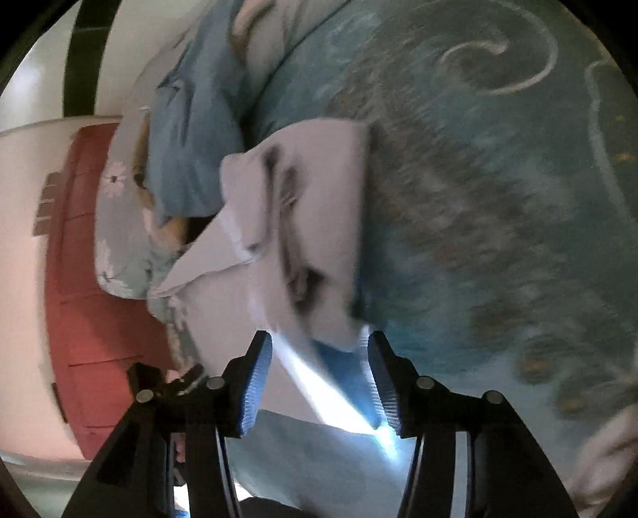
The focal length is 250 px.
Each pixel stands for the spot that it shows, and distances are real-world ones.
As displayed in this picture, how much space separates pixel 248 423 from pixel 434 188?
119 mm

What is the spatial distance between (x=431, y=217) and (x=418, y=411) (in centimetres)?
7.8

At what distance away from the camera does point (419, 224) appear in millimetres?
102

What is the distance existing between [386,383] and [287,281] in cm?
7.7

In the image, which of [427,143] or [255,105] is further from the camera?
[255,105]

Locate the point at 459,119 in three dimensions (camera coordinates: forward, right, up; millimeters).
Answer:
(78, 62, 68)

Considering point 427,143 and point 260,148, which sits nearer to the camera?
point 427,143

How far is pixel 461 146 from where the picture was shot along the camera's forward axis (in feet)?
0.27

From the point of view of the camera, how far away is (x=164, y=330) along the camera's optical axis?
84.4 cm

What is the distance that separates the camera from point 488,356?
0.262ft

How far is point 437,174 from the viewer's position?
92 mm

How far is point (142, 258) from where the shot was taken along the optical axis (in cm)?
50.2

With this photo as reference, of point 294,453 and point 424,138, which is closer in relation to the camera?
point 424,138

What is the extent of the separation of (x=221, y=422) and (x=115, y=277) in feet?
2.70

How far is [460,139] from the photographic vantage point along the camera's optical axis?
80 mm

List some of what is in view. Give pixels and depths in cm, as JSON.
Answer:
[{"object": "shirt", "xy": [303, 223], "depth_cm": 12.9}]

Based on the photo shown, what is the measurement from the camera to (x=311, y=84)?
0.14 meters

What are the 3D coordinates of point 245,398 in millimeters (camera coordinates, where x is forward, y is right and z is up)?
(72, -25, -42)
